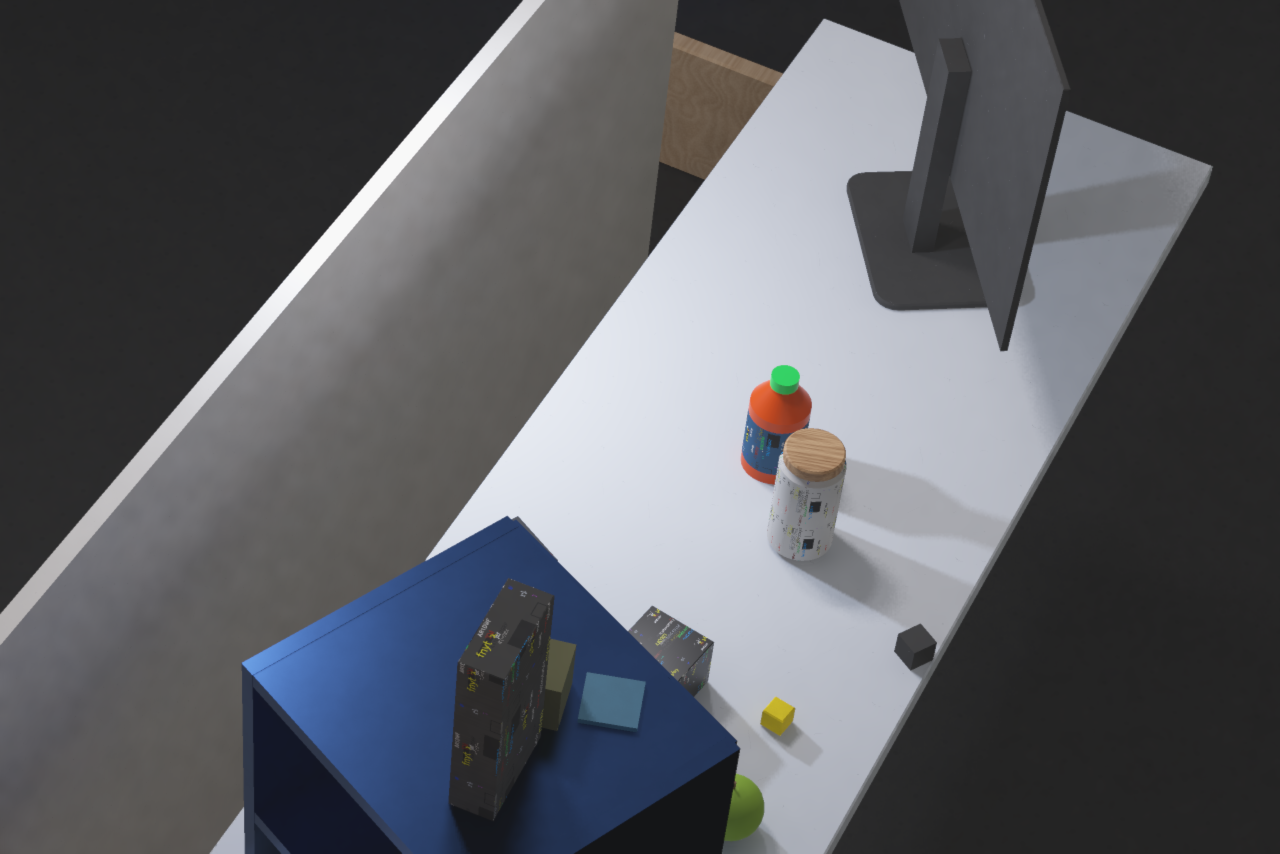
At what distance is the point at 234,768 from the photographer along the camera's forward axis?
3.535m

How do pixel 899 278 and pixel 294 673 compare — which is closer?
pixel 294 673

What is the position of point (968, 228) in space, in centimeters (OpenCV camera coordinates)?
(35.7, -21.6, 341.5)

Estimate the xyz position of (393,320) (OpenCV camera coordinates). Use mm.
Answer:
(-270, -117, 3443)

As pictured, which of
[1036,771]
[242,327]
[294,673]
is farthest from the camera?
[242,327]

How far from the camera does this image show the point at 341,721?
2.565 meters

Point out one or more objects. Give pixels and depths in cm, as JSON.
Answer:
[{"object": "block", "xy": [915, 647], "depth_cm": 315.0}, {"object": "box", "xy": [500, 698], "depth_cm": 239.4}]

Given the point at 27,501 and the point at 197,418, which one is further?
the point at 27,501

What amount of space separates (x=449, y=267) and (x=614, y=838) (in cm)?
115.6

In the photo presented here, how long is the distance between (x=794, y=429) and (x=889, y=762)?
3.568 feet

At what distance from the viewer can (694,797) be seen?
8.464 feet

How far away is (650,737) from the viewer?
2.580 metres

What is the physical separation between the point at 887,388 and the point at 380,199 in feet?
1.959

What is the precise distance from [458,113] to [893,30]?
2028 millimetres

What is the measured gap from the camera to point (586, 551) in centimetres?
323.7

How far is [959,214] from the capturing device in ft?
11.860

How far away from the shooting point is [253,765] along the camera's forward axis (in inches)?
105.50

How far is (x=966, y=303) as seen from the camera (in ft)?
11.543
